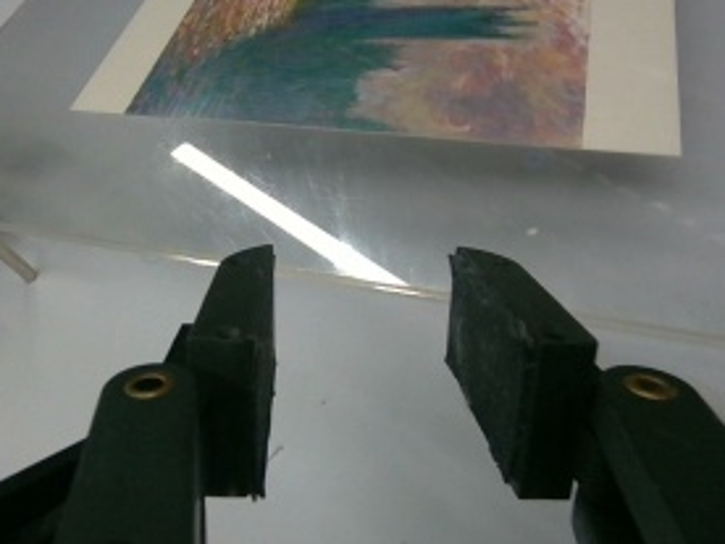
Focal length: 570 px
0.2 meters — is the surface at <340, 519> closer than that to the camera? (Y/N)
Y
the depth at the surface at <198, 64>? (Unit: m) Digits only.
0.189
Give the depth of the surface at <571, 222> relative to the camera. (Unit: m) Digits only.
0.174
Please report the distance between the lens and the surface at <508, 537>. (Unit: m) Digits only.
0.133
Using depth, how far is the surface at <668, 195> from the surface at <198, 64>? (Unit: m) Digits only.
0.152
